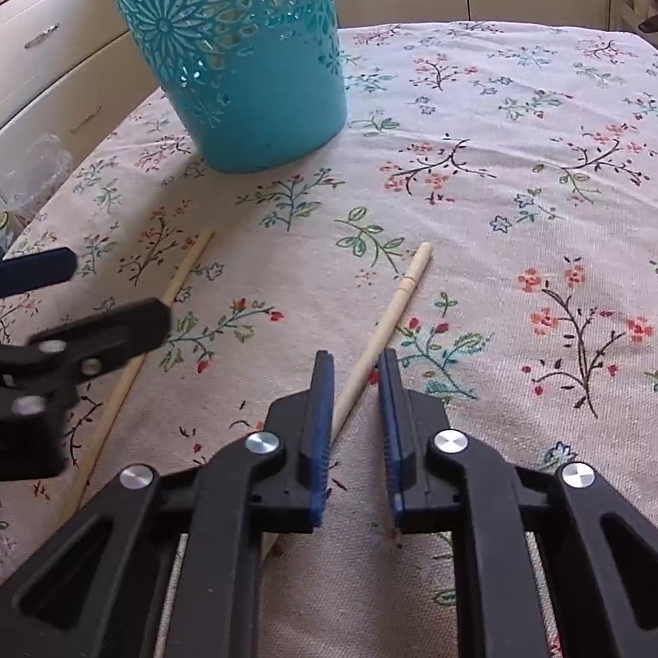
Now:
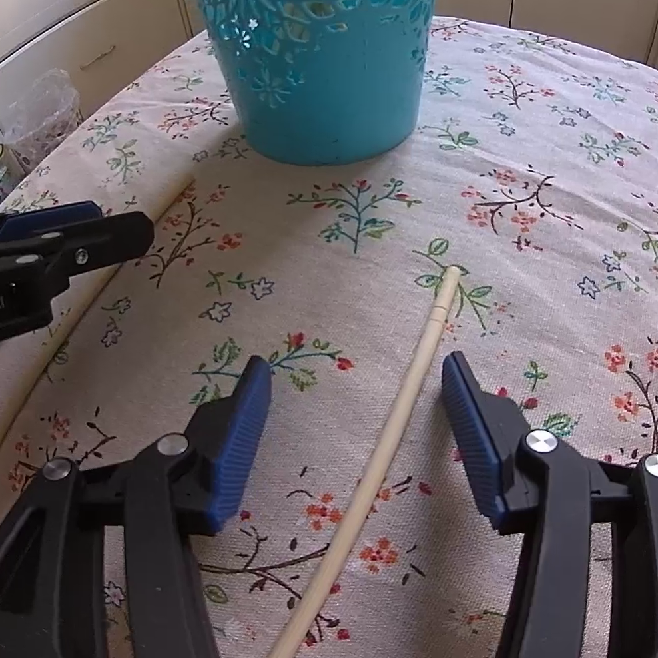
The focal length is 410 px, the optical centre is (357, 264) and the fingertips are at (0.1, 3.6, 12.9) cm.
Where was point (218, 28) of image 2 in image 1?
[159, 72]
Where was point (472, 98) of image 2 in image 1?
[398, 90]
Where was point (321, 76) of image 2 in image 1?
[243, 94]
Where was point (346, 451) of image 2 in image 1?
[277, 384]
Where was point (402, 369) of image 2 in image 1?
[323, 315]
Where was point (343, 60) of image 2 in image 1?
[258, 77]
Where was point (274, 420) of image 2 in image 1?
[220, 369]
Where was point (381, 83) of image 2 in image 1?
[296, 90]
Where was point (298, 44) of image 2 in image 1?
[218, 71]
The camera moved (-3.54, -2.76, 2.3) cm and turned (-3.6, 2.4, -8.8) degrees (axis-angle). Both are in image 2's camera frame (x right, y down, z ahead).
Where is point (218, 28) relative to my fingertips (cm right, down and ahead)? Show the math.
Match in image 1: (159, 72)
Lens distortion: too large to triangulate
Depth ≈ 14.8 cm
Right of the camera ≈ -6.0 cm
Down from the camera ≈ -10.2 cm
Offset = (right, down, depth) - fingertips = (-6.0, -10.2, 14.8) - (0.1, 3.6, 12.9) = (-6.1, -13.8, 1.9) cm
If I closed now, would that point be between the fingertips? no
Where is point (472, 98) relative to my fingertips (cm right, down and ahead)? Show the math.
Match in image 1: (398, 90)
Lens distortion: too large to triangulate
Depth ≈ 23.3 cm
Right of the camera ≈ 7.2 cm
Down from the camera ≈ -10.3 cm
Offset = (right, down, depth) - fingertips = (7.2, -10.3, 23.3) - (0.1, 3.6, 12.9) = (7.1, -13.9, 10.4) cm
If I closed now, would that point be between the fingertips? no
